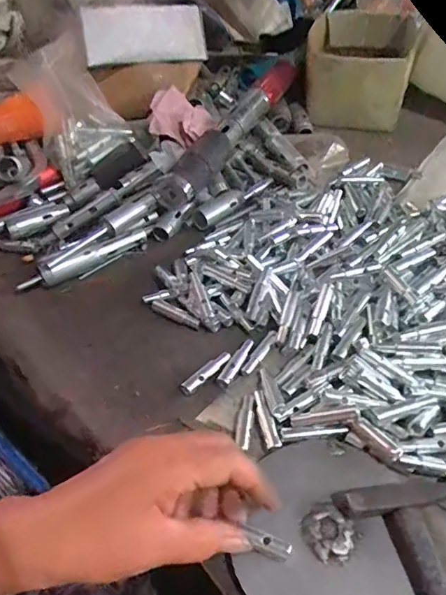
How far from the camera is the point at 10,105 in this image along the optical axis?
500 millimetres

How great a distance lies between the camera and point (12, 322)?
496 mm

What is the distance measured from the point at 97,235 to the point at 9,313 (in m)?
0.12

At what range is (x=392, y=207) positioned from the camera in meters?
0.54

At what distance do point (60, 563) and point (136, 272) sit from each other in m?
0.29

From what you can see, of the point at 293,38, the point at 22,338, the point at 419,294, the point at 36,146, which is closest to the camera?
the point at 419,294

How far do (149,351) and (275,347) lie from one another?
0.11 meters

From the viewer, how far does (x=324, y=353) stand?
415mm

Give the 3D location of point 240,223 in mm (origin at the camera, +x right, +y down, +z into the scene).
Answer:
(19, -81, 539)

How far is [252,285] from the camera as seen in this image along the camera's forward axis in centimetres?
45.4

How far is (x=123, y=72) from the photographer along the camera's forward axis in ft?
1.89

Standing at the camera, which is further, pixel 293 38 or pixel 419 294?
pixel 293 38

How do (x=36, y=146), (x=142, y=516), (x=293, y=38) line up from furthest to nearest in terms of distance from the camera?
(x=293, y=38) → (x=36, y=146) → (x=142, y=516)

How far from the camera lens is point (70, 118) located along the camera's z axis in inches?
21.74

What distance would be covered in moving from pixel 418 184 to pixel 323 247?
177mm

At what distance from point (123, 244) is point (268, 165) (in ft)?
0.67

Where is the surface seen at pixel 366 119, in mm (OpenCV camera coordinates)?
(194, -241, 665)

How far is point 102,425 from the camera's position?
393mm

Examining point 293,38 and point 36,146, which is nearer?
point 36,146

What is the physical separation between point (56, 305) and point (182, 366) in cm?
15.3

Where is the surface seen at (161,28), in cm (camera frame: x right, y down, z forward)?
(-7.6, -33.5, 61.3)

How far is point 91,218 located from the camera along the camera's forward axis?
0.53 metres

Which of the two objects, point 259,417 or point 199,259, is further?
point 199,259
